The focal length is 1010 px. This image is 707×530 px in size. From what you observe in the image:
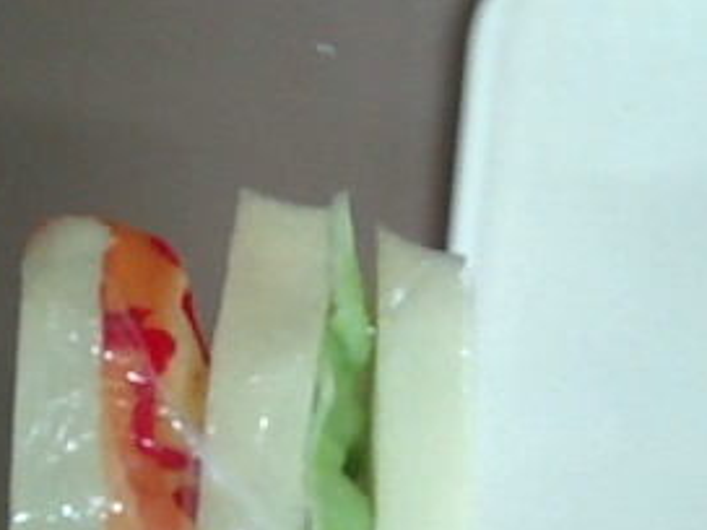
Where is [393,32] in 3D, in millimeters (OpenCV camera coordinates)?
(11, -61, 282)

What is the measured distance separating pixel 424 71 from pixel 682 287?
0.331ft

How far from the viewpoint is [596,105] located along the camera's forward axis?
0.942ft

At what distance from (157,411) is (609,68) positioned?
203 millimetres

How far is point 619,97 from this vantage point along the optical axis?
287 mm

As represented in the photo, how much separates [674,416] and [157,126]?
182 millimetres

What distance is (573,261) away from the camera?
30.0cm

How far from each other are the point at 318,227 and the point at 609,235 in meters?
0.182

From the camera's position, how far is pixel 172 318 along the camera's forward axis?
4.95 inches

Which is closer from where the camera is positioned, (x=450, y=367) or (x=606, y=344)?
(x=450, y=367)

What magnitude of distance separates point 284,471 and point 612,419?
22.5 cm

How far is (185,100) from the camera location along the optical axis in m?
0.285

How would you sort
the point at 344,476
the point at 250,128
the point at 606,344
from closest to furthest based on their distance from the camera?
the point at 344,476, the point at 250,128, the point at 606,344

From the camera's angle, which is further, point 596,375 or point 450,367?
point 596,375

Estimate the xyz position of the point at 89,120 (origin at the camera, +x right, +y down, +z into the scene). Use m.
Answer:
(-0.073, -0.039, 0.285)

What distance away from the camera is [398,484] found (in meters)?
0.114

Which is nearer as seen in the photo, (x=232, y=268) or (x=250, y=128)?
(x=232, y=268)

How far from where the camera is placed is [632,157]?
0.960 ft

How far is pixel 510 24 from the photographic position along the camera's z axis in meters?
0.278

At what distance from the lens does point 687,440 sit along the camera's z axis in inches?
12.72

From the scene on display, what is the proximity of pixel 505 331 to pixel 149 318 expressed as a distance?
195 mm

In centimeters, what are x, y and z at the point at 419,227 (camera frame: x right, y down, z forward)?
(1.9, -1.0, 29.9)

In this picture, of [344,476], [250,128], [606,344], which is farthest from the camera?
[606,344]
